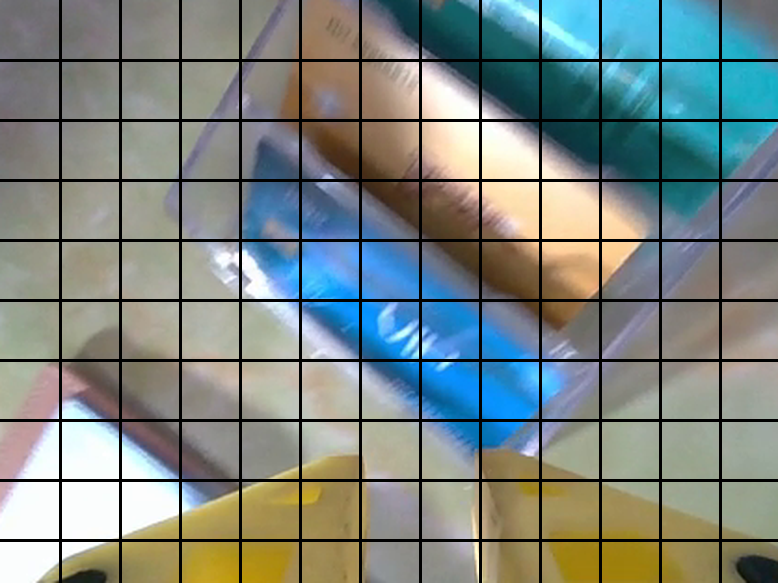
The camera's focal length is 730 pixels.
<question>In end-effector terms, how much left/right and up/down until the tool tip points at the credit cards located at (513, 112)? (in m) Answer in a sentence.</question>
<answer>For the TCP to aim directly at the credit cards located at (513, 112), the required in-plane correction is 0.022 m right and 0.023 m up.</answer>
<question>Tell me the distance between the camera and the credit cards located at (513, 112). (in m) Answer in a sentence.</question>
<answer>The credit cards located at (513, 112) are at a depth of 0.162 m.</answer>
